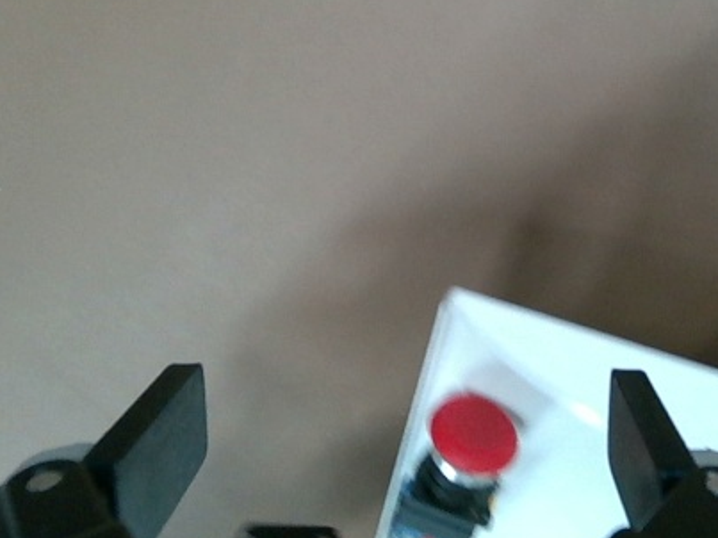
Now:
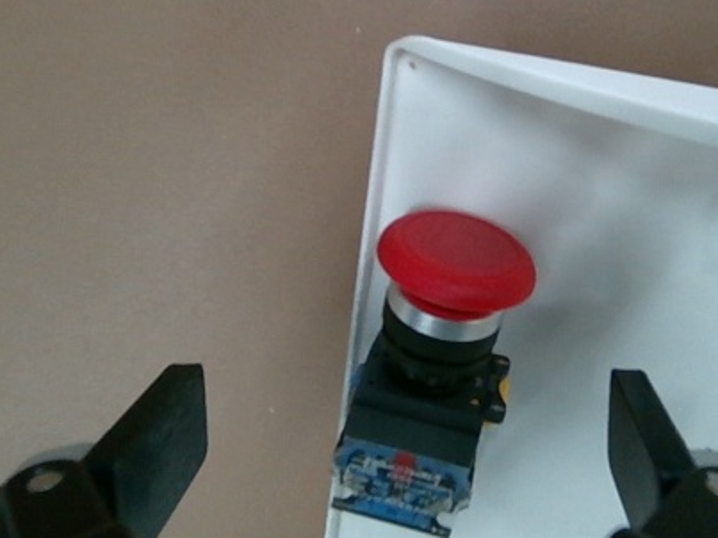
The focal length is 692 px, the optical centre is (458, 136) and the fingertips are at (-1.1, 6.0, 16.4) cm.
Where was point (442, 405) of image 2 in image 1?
[454, 515]
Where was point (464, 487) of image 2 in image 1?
out of view
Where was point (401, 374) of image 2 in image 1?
[432, 495]
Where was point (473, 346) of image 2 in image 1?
[476, 489]
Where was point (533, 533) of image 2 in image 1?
out of view
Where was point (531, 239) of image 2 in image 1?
[519, 422]
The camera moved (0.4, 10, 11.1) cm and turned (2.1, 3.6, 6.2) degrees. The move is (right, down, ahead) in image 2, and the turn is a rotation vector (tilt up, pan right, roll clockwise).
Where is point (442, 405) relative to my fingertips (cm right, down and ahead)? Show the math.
In image 1: (454, 515)
Lens distortion: small
Corrected for the turn = (454, 515) rotated by (-2.1, -3.6, -6.2) degrees = (453, 549)
Disparity in y = 549 - 405 = 144 px
Pixels from centre = 549 - 136 = 413 px
Depth = (focal length * move down - pixels from centre * move ahead) / disparity = (692 * 10 - 413 * 11.1) / 144 = (6920 - 4584.3) / 144 = 2335.7 / 144 = 16.2 cm
Right of the camera = (x - centre x) * depth / focal length = (442 - 458) * 16.2 / 692 = -0.4 cm
Down from the camera = (y - centre y) * depth / focal length = (405 - 136) * 16.2 / 692 = 6.3 cm
From the fingertips = (right, down, depth) - fingertips = (-0.4, 6.3, 16.2) - (-1.1, 6.0, 16.4) = (0.7, 0.3, -0.2) cm
If I closed now, would that point be between the fingertips? yes
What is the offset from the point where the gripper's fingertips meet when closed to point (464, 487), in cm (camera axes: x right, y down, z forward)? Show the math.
In image 1: out of view, so can't triangulate
Depth by eye ≈ 16.2 cm
Right of the camera = (x - centre x) * depth / focal length = (464 - 458) * 16.2 / 692 = 0.1 cm
Down from the camera = (y - centre y) * depth / focal length = (487 - 136) * 16.2 / 692 = 8.2 cm
From the fingertips = (right, down, depth) - fingertips = (0.1, 8.2, 16.2) - (-1.1, 6.0, 16.4) = (1.2, 2.2, -0.2) cm
If I closed now, would that point be between the fingertips? no
